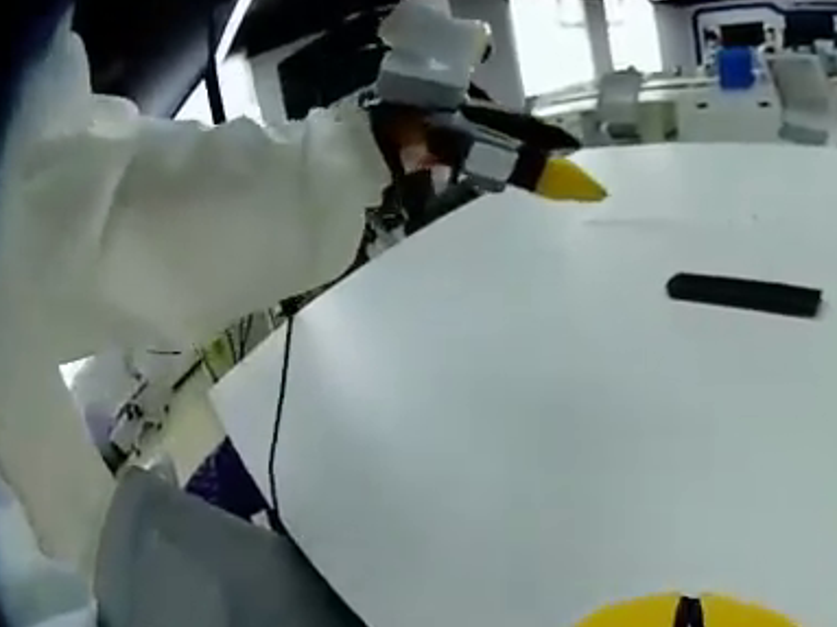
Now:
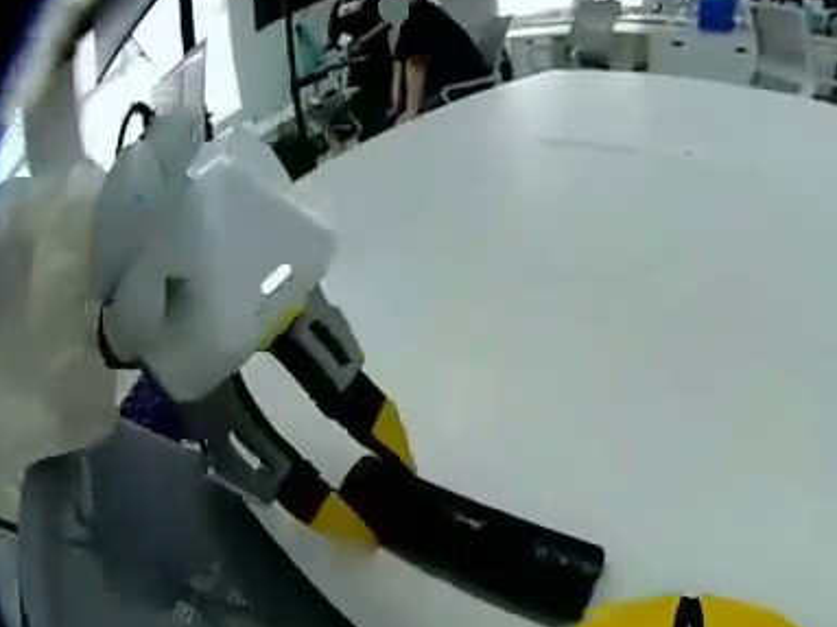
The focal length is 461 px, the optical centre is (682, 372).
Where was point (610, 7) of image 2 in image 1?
[632, 76]
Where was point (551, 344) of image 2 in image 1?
[610, 425]
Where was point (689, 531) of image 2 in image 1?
[753, 596]
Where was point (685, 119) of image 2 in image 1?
[718, 185]
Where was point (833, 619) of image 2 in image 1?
out of view
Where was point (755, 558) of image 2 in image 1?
[817, 616]
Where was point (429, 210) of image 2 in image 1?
[481, 299]
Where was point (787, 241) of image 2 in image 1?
[830, 299]
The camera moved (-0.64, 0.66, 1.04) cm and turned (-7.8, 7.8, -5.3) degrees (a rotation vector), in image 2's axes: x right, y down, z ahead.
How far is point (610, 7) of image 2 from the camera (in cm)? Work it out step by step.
Match in image 1: (632, 76)
Lens distortion: too large to triangulate
Depth by eye ≈ 218.6 cm
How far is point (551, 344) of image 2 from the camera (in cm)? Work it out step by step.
Match in image 1: (610, 425)
Lens distortion: small
With the camera's turn undone = (610, 425) rotated by (7.8, -7.8, 5.3) degrees = (543, 353)
Disparity in y = 353 - 344 = 9 px, too small to triangulate
Depth by eye ≈ 29.2 cm
